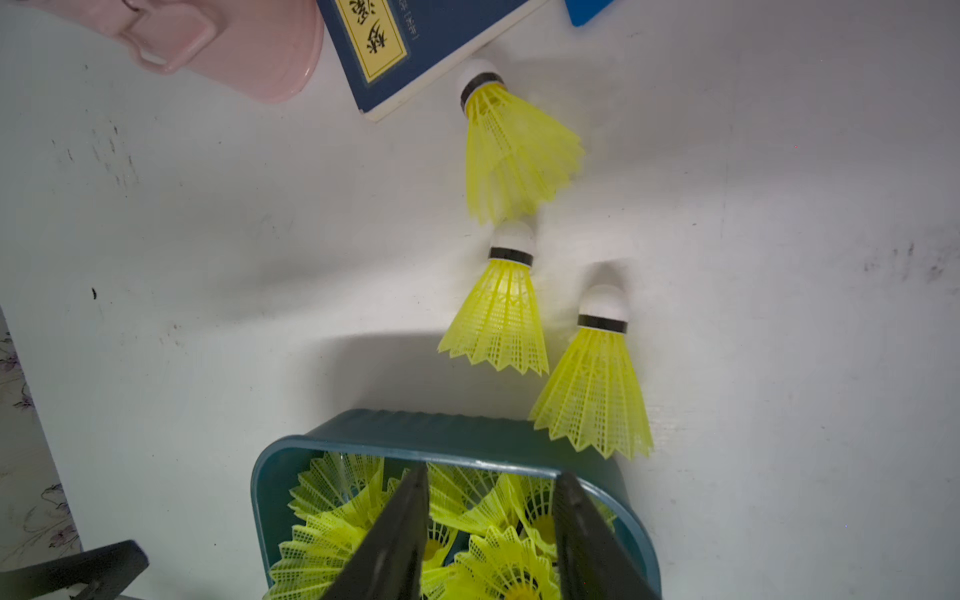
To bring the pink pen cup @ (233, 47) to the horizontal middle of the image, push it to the right.
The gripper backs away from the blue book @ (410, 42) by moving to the right.
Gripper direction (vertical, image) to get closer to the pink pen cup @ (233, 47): up.
